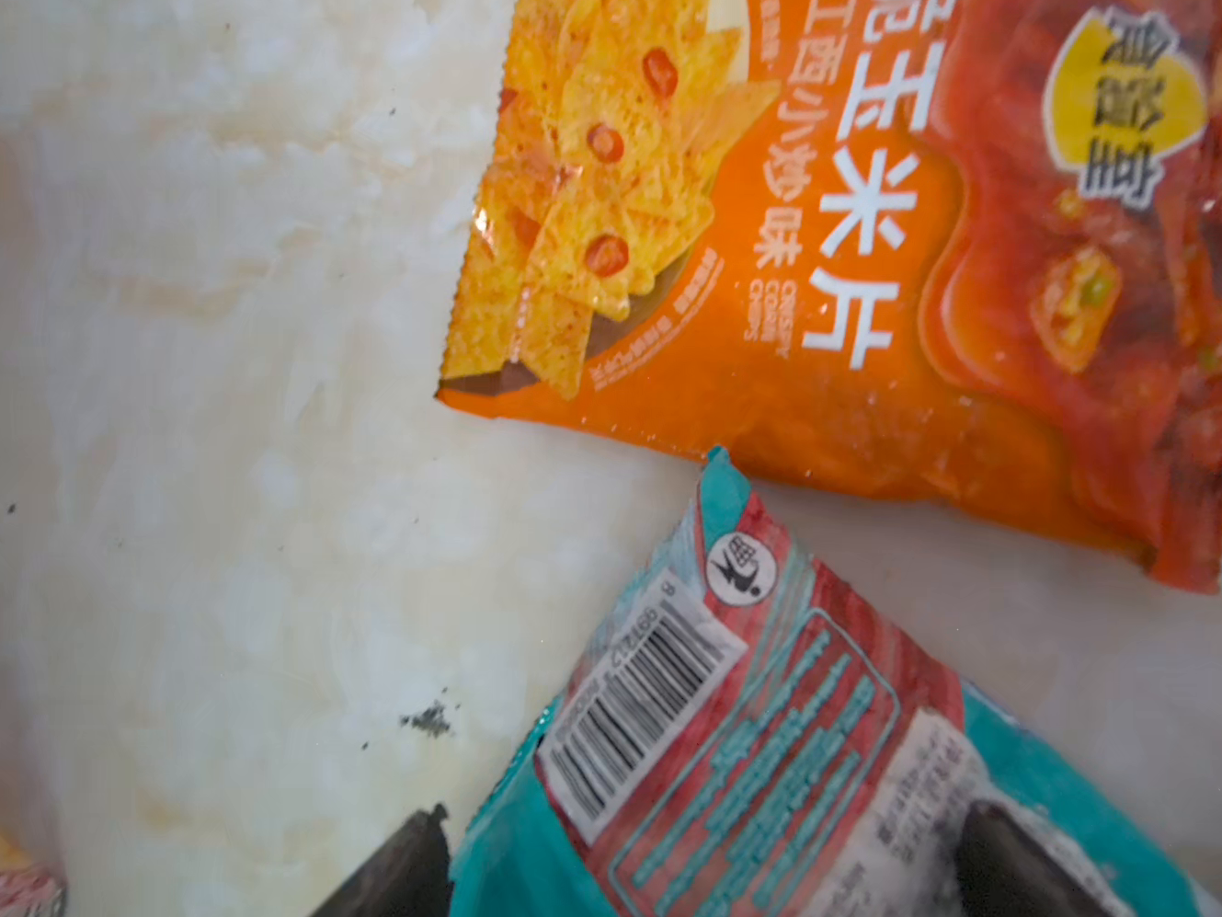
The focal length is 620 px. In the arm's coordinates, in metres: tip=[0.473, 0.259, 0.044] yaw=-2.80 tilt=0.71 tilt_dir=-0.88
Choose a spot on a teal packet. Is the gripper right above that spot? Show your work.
Teal packet: pixel (796, 749)
Spot straight below the gripper: (692, 840)
Error right in the picture ≈ 0.017 m
Error up in the picture ≈ 0.015 m
Picture right, in the arm's axes = (cos(yaw), sin(yaw)) = (cos(-2.80), sin(-2.80)) = (-0.942, -0.335)
Picture up, in the arm's axes = (-sin(yaw), cos(yaw)) = (0.335, -0.942)
Move = error right × picture right + error up × picture up = 0.017 × (-0.942, -0.335) + 0.015 × (0.335, -0.942) = (-0.011, -0.020) m
Target = tip + move = (0.473, 0.259) + (-0.011, -0.020) = (0.462, 0.239) m
Length of the move = √((-0.011)² + (-0.020)²) = 0.023 m
Lined up (within 0.02 m)? 0.023 ≥ 0.02, so no
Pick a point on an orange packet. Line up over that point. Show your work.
Orange packet: pixel (846, 251)
Spot straight below the gripper: (692, 840)
Error right in the picture ≈ 0.027 m
Error up in the picture ≈ 0.091 m
Picture right, in the arm's axes = (cos(yaw), sin(yaw)) = (cos(-2.80), sin(-2.80)) = (-0.942, -0.335)
Picture up, in the arm's axes = (-sin(yaw), cos(yaw)) = (0.335, -0.942)
Move = error right × picture right + error up × picture up = 0.027 × (-0.942, -0.335) + 0.091 × (0.335, -0.942) = (0.005, -0.095) m
Target = tip + move = (0.473, 0.259) + (0.005, -0.095) = (0.478, 0.164) m
Length of the move = √(0.005² + (-0.095)²) = 0.095 m
Lined up before the move (within 0.02 m)? 0.095 ≥ 0.02, so no
